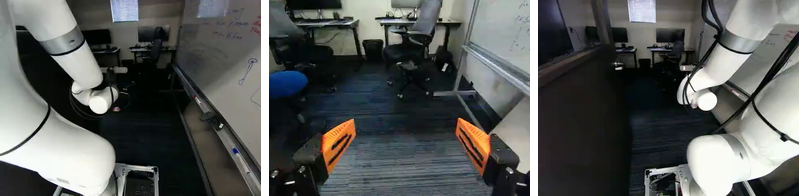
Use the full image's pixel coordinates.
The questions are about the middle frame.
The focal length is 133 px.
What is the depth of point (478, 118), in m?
1.40
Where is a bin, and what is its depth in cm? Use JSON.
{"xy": [372, 50], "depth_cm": 248.5}
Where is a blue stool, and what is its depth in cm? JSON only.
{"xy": [279, 84], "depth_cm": 85.8}
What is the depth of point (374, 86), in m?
1.92
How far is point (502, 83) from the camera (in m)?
1.24
